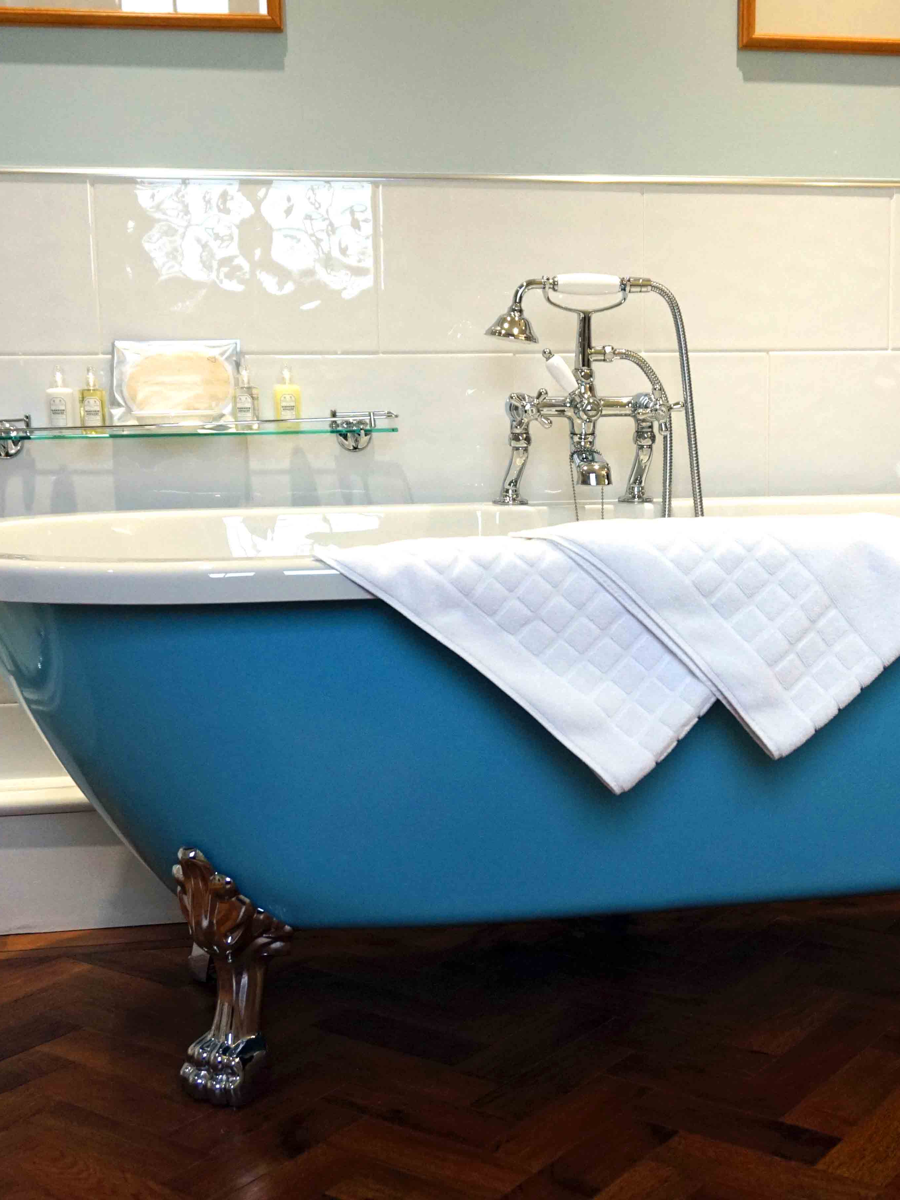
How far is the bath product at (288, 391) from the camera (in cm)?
221.3
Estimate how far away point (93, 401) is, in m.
2.15
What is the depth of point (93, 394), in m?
2.15
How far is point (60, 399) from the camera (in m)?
2.14
